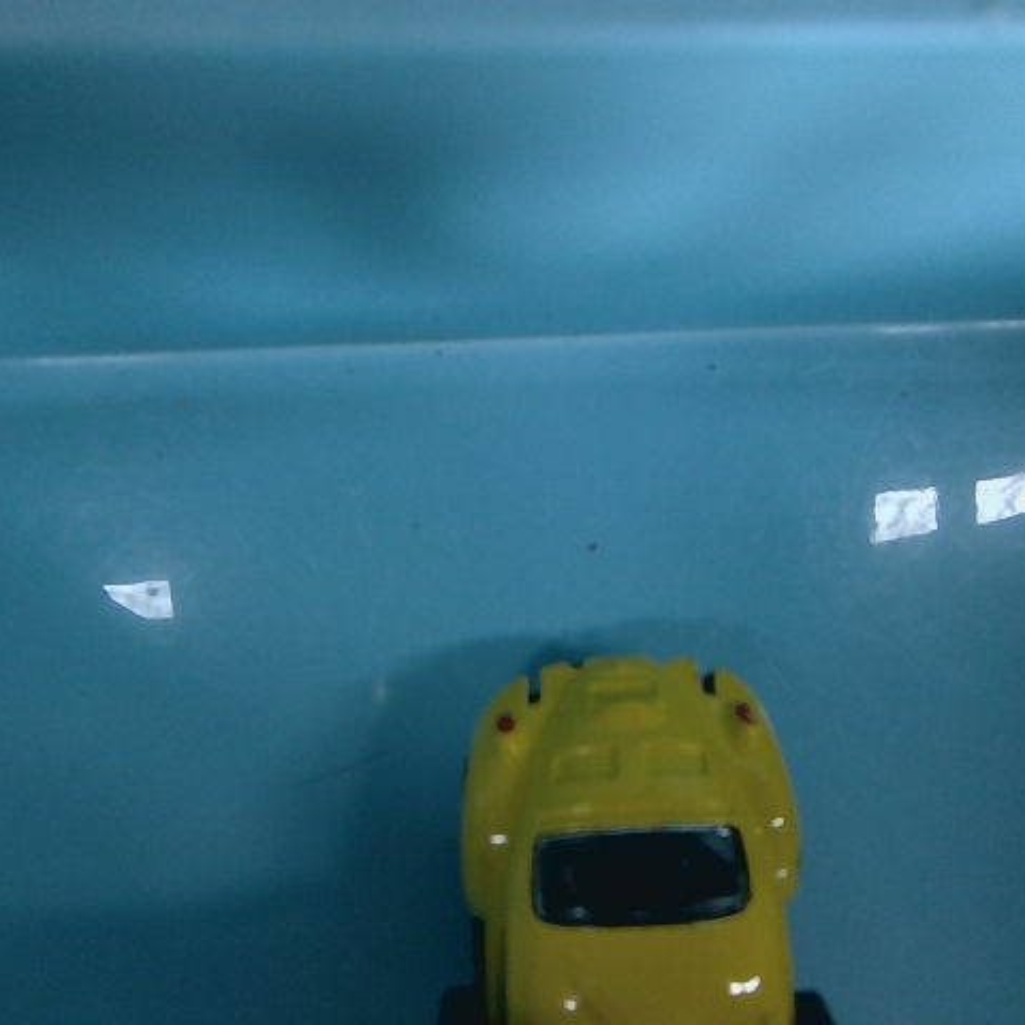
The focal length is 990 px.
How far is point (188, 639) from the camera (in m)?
0.157
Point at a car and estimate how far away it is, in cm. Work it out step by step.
Position in the image: (631, 816)
Edges: (462, 841), (799, 841)
Span in the image = 799 − 462 = 337 px
Physical span ≈ 4.4 cm
Depth = focal length × physical span ÷ span in the image = 990 × 4.4 ÷ 337 = 12.9 cm
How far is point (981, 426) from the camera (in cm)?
16.9
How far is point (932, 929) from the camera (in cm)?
17.4
